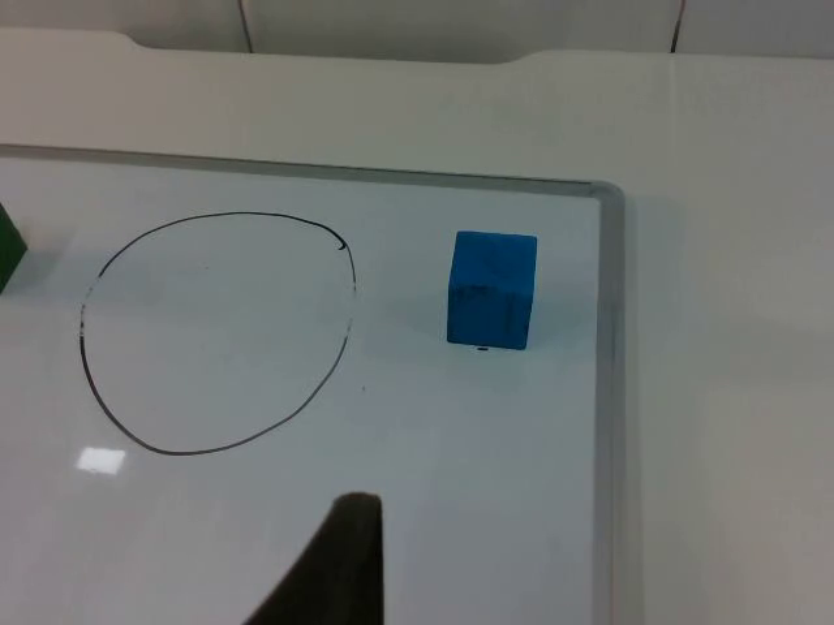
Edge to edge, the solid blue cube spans 0.048 m.
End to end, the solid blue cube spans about 0.068 m.
